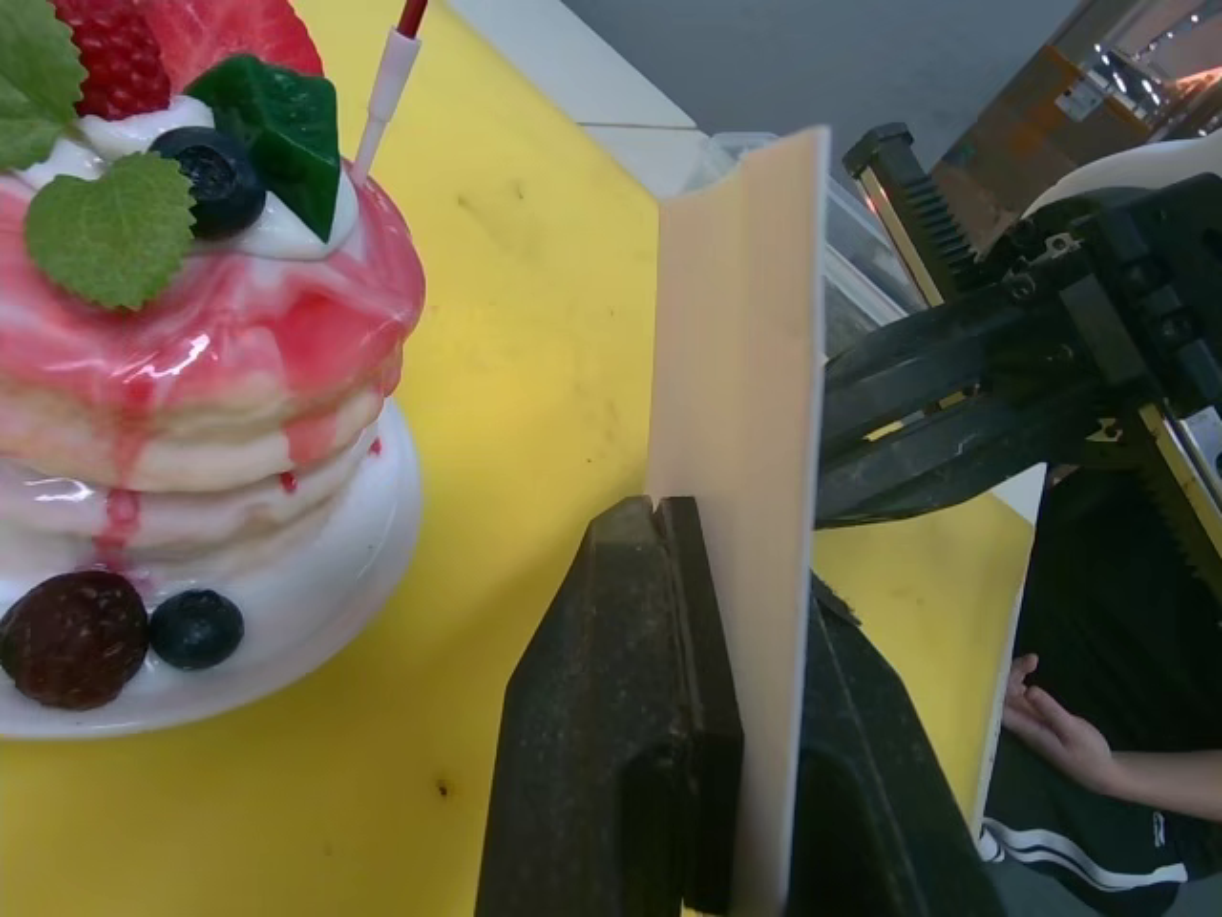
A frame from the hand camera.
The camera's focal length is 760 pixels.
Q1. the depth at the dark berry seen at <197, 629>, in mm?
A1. About 123 mm.

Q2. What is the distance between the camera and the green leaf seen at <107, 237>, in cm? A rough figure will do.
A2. About 9 cm.

